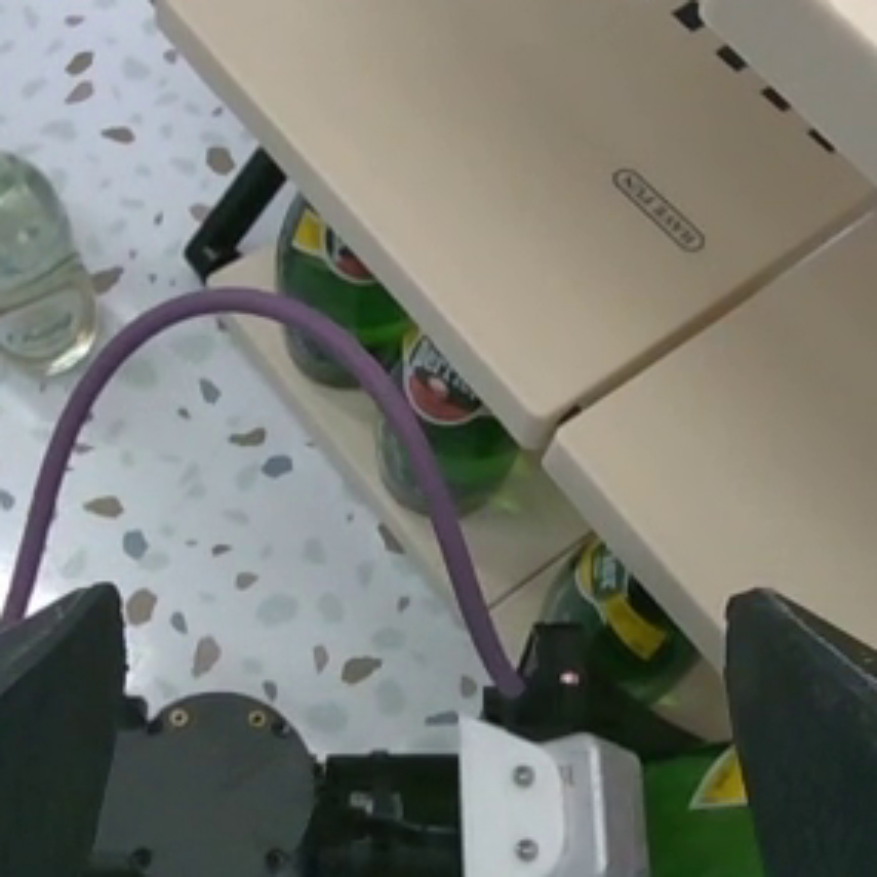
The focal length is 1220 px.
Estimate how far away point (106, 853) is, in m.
0.327
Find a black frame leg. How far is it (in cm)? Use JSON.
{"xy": [213, 244], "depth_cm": 64.8}
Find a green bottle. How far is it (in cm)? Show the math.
Location: (638, 647)
Opposite edges: (560, 569), (675, 684)
Size in the image = √((675 − 560)² + (684 − 569)²) = 163 px
True size ≈ 6.4 cm
Distance from the camera = focal length × true size ÷ size in the image = 1220 × 6.4 ÷ 163 = 47.9 cm
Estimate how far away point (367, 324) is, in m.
0.559
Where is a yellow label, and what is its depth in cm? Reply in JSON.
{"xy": [712, 792], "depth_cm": 41.7}
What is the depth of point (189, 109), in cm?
71.7
